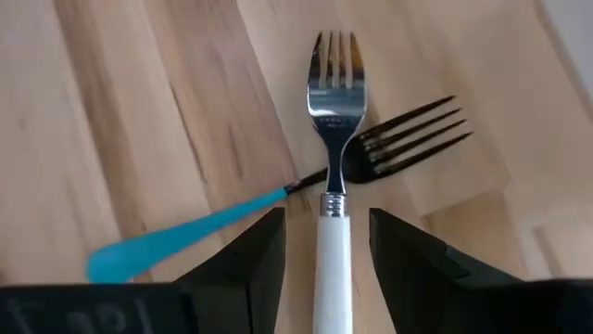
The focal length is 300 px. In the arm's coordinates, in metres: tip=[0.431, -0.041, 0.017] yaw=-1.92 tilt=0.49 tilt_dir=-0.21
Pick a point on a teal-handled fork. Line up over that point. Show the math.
Teal-handled fork: at (184, 238)
Where the gripper would land: (329, 217)
Gap right in the picture ≈ -0.066 m
Gap up in the picture ≈ -0.010 m
Picture right, in the arm's axes = (cos(yaw), sin(yaw)) = (cos(-1.92), sin(-1.92)) = (-0.342, -0.940)
Picture up, in the arm's axes = (-sin(yaw), cos(yaw)) = (0.940, -0.342)
Move = gap right · picture right + gap up · picture up = -0.066 · (-0.342, -0.940) + (-0.010) · (0.940, -0.342) = (0.013, 0.065) m
New position = tip + move = (0.431, -0.041) + (0.013, 0.065) = (0.444, 0.024) m
Distance to move = √(0.013² + 0.065²) = 0.066 m
Lined up to begin with (within 0.02 m)? 0.066 ≥ 0.02, so no
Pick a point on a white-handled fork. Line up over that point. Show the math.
White-handled fork: at (333, 250)
Where the gripper would land: (329, 217)
Gap right in the picture ≈ 0.001 m
Gap up in the picture ≈ -0.014 m
Picture right, in the arm's axes = (cos(yaw), sin(yaw)) = (cos(-1.92), sin(-1.92)) = (-0.342, -0.940)
Picture up, in the arm's axes = (-sin(yaw), cos(yaw)) = (0.940, -0.342)
Move = gap right · picture right + gap up · picture up = 0.001 · (-0.342, -0.940) + (-0.014) · (0.940, -0.342) = (-0.014, 0.004) m
New position = tip + move = (0.431, -0.041) + (-0.014, 0.004) = (0.417, -0.037) m
Distance to move = √((-0.014)² + 0.004²) = 0.015 m
Lined up to begin with (within 0.02 m)? 0.015 < 0.02, so yes
